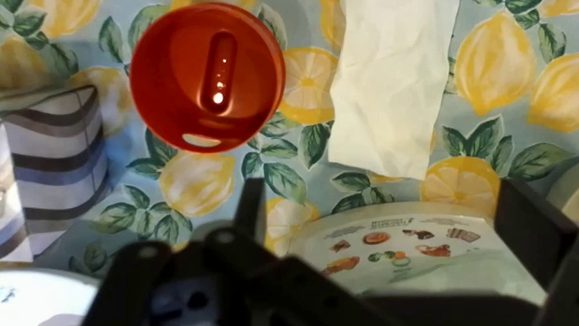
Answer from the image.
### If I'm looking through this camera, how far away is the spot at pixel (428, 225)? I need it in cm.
36.1 centimetres

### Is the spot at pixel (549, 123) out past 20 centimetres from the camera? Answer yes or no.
yes

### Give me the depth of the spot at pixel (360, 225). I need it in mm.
378 millimetres

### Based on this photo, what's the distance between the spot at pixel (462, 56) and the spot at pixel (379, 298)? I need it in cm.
34.3 centimetres

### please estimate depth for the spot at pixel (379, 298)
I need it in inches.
3.9 inches

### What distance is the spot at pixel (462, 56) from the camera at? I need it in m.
0.385 metres

